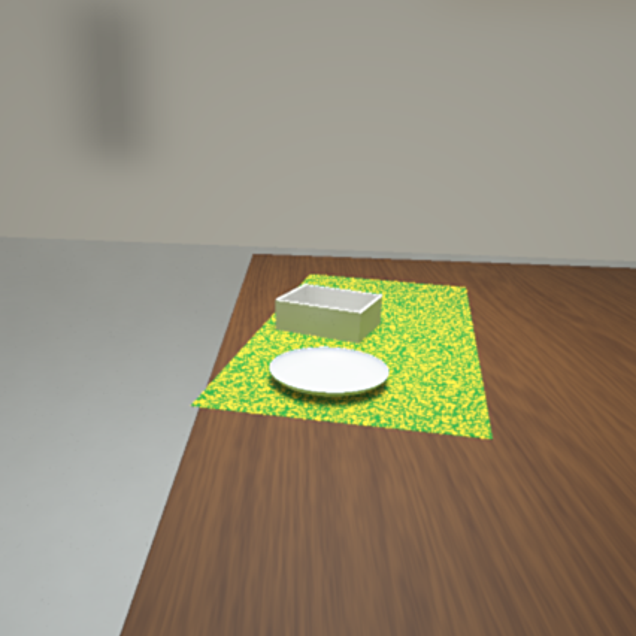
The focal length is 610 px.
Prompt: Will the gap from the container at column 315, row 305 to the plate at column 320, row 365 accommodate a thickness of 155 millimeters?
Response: no

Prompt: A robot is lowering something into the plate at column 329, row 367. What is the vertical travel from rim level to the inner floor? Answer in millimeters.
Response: 13

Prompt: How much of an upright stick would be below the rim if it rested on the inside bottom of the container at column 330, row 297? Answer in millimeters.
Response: 46

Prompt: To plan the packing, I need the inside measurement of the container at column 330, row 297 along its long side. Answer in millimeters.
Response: 134

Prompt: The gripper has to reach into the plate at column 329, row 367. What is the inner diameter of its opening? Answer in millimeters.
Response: 150

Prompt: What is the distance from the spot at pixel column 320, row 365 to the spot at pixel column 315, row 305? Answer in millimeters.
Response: 143

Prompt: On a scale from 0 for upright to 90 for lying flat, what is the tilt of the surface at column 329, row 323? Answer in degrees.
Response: 0

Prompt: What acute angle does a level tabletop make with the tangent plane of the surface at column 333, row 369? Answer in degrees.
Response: 0

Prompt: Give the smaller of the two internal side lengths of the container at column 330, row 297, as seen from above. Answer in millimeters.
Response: 109

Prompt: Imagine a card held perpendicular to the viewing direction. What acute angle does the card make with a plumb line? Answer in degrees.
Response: 17

